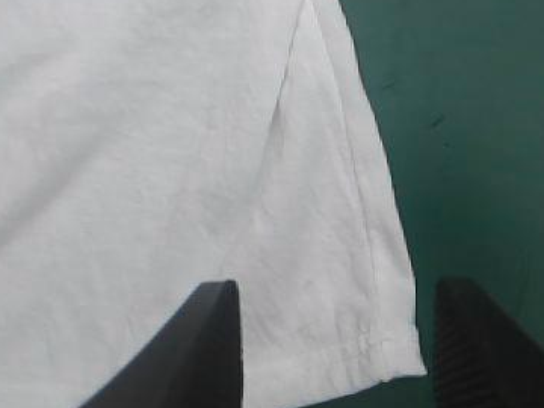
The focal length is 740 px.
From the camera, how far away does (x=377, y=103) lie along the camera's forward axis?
11.17 inches

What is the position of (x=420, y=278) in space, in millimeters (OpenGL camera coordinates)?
(56, -28, -282)

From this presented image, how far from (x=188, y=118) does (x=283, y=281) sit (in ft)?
0.242

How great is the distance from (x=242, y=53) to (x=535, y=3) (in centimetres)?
11.3

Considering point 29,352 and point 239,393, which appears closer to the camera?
point 239,393

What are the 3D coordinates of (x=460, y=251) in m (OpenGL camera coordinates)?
(0.071, -0.018, -0.279)

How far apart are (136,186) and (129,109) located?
0.101ft

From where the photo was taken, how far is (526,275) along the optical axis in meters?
0.275

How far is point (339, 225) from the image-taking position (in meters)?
0.286

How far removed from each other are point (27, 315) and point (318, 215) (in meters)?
0.123

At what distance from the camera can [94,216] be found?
30.5cm

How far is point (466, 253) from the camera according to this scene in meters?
0.279

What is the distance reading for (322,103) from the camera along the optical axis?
28.5 cm

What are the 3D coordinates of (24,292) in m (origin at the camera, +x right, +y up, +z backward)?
(-0.098, -0.035, -0.311)

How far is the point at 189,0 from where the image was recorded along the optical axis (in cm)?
28.9

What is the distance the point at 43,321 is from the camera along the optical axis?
0.310 meters

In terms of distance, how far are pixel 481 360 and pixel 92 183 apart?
9.27 inches

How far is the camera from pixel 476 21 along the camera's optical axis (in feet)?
0.905

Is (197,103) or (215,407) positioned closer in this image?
(215,407)

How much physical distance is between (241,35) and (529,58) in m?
0.110

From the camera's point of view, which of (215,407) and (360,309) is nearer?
(215,407)
